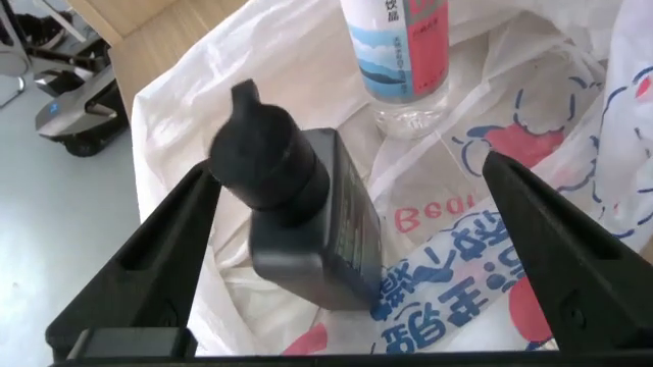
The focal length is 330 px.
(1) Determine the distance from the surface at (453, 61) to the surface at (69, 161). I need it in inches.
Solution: Roughly 73.5 inches
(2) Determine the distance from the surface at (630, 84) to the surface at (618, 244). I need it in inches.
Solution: Roughly 3.5 inches
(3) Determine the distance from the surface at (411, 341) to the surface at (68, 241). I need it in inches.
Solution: Roughly 62.1 inches
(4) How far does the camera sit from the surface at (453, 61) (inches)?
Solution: Roughly 9.9 inches
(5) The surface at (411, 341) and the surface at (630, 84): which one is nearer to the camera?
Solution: The surface at (630, 84)
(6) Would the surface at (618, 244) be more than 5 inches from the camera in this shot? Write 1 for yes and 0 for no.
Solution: 0
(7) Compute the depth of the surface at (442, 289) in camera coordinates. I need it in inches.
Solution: Roughly 7.0 inches
